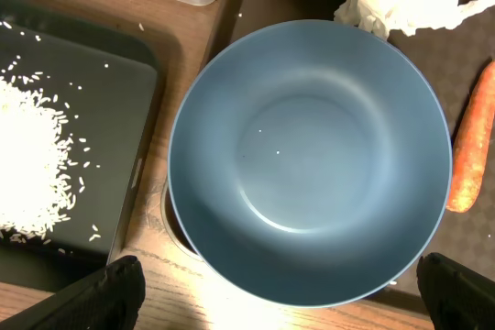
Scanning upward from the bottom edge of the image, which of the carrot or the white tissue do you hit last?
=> The white tissue
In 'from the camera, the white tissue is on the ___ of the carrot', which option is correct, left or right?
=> Left
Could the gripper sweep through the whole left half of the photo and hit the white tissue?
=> No
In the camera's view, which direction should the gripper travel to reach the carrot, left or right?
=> Right
